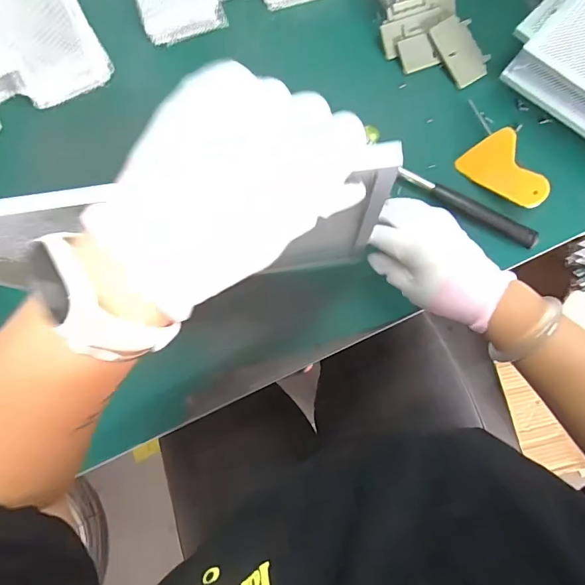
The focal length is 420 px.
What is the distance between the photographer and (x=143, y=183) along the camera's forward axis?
19.4 centimetres

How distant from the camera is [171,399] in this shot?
446 mm

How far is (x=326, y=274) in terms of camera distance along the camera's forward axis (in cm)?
47.3

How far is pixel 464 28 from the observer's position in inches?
21.24

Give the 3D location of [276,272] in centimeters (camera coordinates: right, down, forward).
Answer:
(-1.7, -2.2, 47.1)

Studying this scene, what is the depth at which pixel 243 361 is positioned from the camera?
46.6 cm

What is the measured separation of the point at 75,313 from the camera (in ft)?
0.588

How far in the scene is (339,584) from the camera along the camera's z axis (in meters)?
0.229

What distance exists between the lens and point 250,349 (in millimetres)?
466

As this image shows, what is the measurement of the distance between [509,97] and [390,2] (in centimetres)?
19.5

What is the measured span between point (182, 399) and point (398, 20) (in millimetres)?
534

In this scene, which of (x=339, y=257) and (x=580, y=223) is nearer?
(x=339, y=257)

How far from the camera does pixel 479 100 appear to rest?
0.542m

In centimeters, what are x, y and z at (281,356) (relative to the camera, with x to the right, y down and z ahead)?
(-1.2, 7.2, 47.2)

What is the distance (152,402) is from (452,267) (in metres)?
0.326

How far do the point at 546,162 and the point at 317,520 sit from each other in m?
0.532

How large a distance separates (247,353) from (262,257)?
254 millimetres

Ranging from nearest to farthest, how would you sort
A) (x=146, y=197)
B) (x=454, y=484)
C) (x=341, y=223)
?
(x=146, y=197)
(x=454, y=484)
(x=341, y=223)

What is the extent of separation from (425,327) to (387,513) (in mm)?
426

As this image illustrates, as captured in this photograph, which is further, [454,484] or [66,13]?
[66,13]

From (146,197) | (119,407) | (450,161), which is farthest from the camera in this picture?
(450,161)

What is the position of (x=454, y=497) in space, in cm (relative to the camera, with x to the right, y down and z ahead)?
(10.4, 13.1, 27.0)
